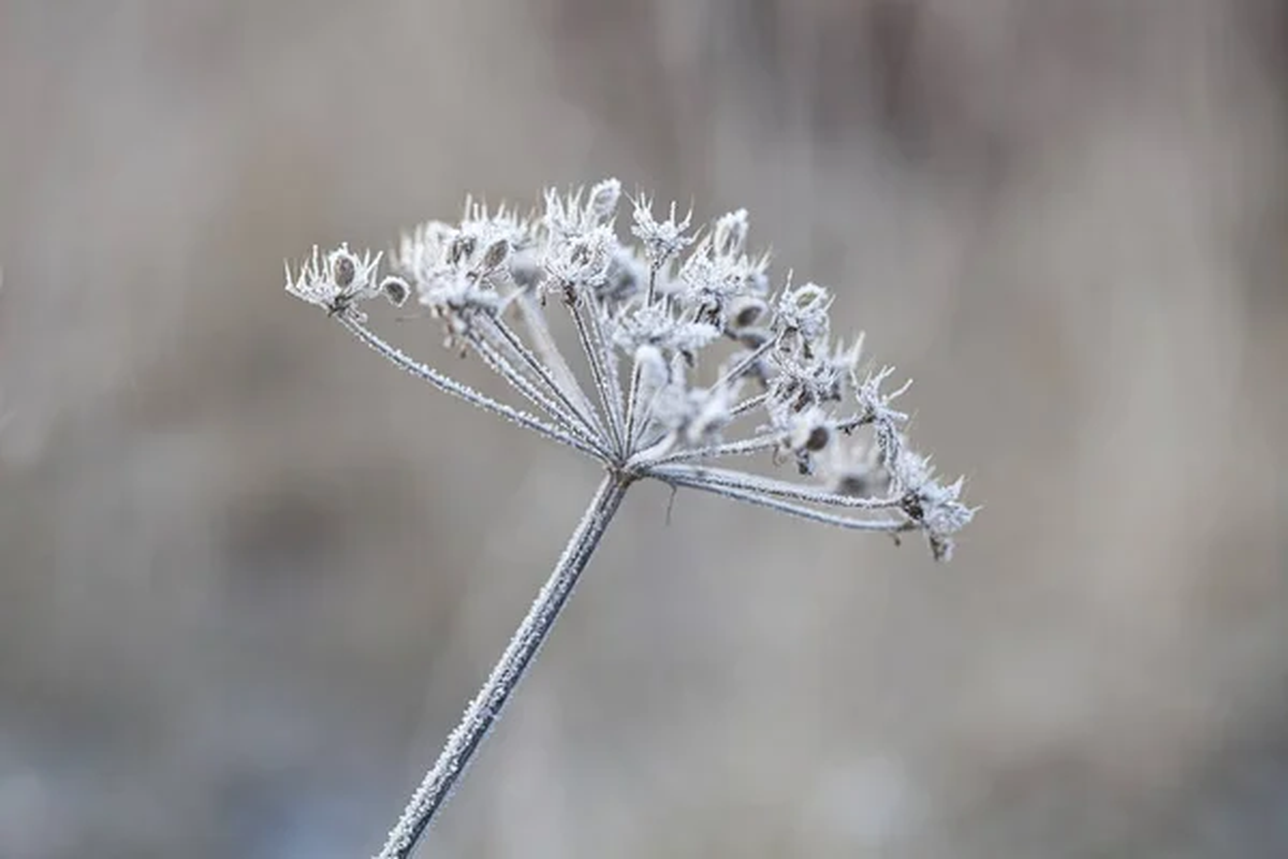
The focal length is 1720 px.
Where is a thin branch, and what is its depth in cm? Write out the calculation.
Position in the image: (462, 389)
Edge pixels: (335, 316), (597, 458)
Size in the image = sqrt((597 - 335)^2 + (458 - 316)^2) = 298 px
Real size: about 3.0 cm
Depth = focal length * real size / size in the image = 1720 * 3.0 / 298 = 17.3 cm
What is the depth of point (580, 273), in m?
0.18
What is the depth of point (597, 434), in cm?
17.3
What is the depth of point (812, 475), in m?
0.17
